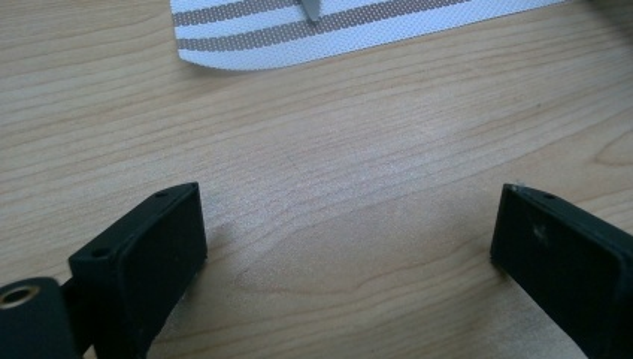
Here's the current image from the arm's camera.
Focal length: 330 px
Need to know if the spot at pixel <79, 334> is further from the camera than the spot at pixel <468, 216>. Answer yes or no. No
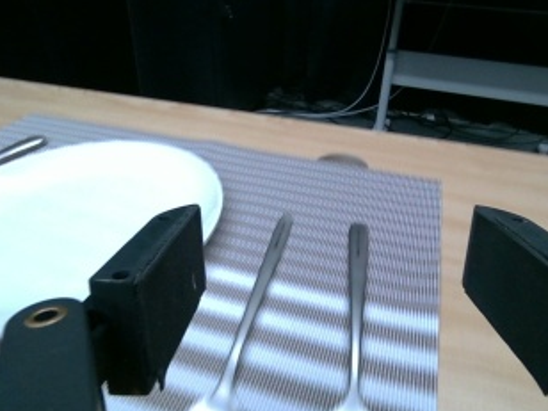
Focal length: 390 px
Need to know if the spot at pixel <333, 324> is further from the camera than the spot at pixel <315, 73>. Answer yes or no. No
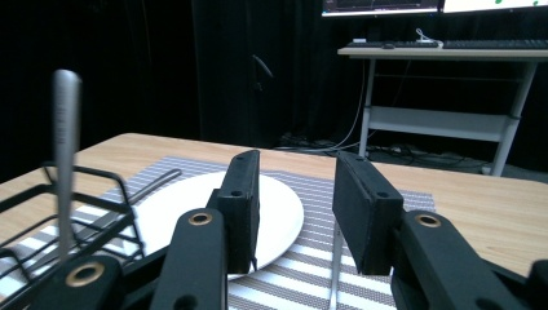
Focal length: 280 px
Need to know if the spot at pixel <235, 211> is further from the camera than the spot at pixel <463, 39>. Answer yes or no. No
